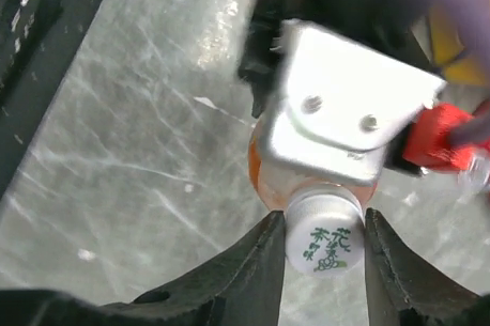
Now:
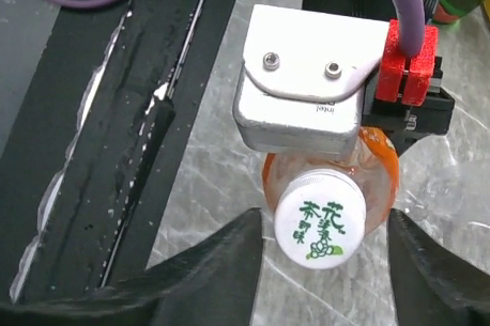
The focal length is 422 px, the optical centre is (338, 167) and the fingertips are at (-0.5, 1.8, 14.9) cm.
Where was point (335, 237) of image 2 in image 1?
[341, 254]
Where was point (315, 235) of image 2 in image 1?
[323, 254]
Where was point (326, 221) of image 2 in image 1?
[334, 243]
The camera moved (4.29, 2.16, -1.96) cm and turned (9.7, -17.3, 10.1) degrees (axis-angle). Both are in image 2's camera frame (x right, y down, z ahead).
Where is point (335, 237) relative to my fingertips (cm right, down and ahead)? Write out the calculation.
Match in image 1: (341, 254)
Lens distortion: small
Corrected for the turn = (341, 254) rotated by (-9.7, 17.3, -10.1) degrees = (500, 325)
Disparity in x = 500 - 335 = 165 px
Pixels from centre = 500 - 338 = 162 px
Depth = (focal length * move right - pixels from centre * move ahead) / disparity = (422 * 4.29 - 162 * (-1.96)) / 165 = (1810.38 - (-317.52)) / 165 = 2127.9 / 165 = 12.9 cm
Right of the camera = (x - centre x) * depth / focal length = (335 - 338) * 12.9 / 422 = -0.1 cm
Down from the camera = (y - centre y) * depth / focal length = (237 - 167) * 12.9 / 422 = 2.1 cm
Offset = (right, down, depth) - fingertips = (-0.1, 2.1, 12.9) - (-0.5, 1.8, 14.9) = (0.4, 0.3, -2.0) cm
If I closed now, would that point be between the fingertips? maybe
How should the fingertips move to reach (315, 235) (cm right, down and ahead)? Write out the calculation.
Match in image 1: (323, 254)
Lens distortion: small
Corrected for the turn = (323, 254) rotated by (-9.7, 17.3, -10.1) degrees = (480, 327)
Disparity in x = 480 - 315 = 165 px
Pixels from centre = 480 - 338 = 142 px
Depth = (focal length * move right - pixels from centre * move ahead) / disparity = (422 * 4.29 - 142 * (-1.96)) / 165 = (1810.38 - (-278.32)) / 165 = 2088.7 / 165 = 12.7 cm
Right of the camera = (x - centre x) * depth / focal length = (315 - 338) * 12.7 / 422 = -0.7 cm
Down from the camera = (y - centre y) * depth / focal length = (235 - 167) * 12.7 / 422 = 2.0 cm
Offset = (right, down, depth) - fingertips = (-0.7, 2.0, 12.7) - (-0.5, 1.8, 14.9) = (-0.2, 0.2, -2.2) cm
If I closed now, would that point be between the fingertips? maybe
